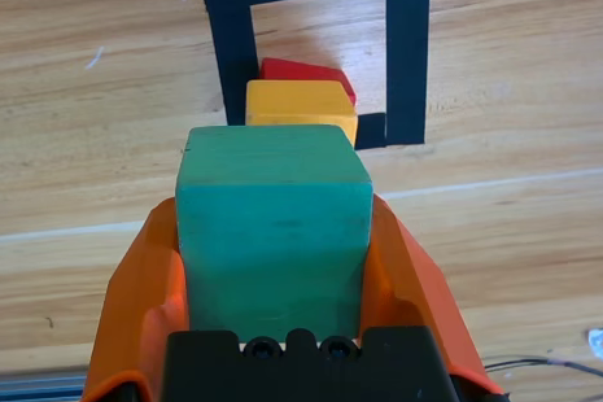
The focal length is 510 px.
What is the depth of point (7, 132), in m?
0.272
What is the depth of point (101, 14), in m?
0.241
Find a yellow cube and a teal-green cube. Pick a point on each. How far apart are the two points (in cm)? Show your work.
Yellow cube: at (275, 101), depth ≈ 19.2 cm
Teal-green cube: at (271, 199), depth ≈ 10.9 cm
Offset in the image plane ≈ 3.5 cm
Depth offset = 19.2 − 10.9 = 8.3 cm
Distance = √(offset in the image plane² + depth offset²) = √(3.5² + 8.3²) = 9.0 cm
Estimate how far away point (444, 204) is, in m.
0.286
